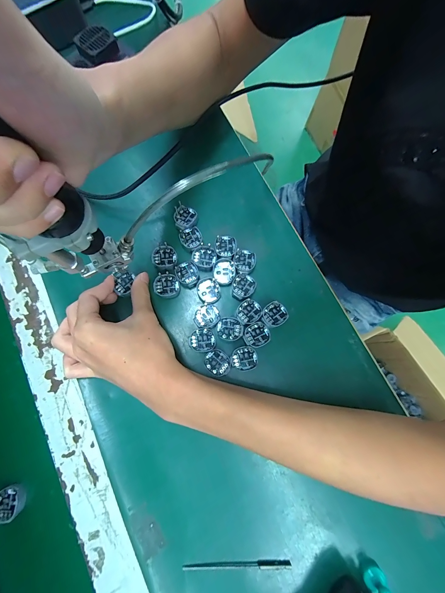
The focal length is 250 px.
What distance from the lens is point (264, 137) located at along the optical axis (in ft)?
3.950

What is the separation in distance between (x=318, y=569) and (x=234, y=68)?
51.1 cm

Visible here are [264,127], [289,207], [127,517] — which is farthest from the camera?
[264,127]

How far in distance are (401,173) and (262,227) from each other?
134 millimetres

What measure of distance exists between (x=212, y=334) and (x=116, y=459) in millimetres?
157

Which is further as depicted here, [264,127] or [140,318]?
[264,127]

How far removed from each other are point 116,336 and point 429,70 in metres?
0.312

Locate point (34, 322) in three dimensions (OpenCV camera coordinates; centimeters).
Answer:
(-21.2, 3.0, 27.1)

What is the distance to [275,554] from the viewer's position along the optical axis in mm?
237

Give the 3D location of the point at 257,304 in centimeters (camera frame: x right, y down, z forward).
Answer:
(3.7, 0.9, 27.9)

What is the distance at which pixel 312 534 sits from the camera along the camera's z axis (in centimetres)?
24.0

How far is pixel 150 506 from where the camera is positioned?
0.233m

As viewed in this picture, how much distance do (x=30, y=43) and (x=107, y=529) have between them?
344 mm

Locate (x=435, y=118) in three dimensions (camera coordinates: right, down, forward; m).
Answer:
(0.159, -0.133, 0.202)

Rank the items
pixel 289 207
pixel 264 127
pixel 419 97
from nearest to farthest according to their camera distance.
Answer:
pixel 419 97
pixel 289 207
pixel 264 127

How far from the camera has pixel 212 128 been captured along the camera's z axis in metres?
0.310

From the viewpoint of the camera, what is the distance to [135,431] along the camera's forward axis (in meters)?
0.254

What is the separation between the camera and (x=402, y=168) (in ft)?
0.747

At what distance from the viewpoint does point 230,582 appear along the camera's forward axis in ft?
0.748

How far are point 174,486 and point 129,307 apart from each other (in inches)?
7.43

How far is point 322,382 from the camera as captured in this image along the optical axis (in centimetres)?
28.1

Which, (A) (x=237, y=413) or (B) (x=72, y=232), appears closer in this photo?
(B) (x=72, y=232)

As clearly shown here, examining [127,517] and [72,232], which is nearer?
[72,232]
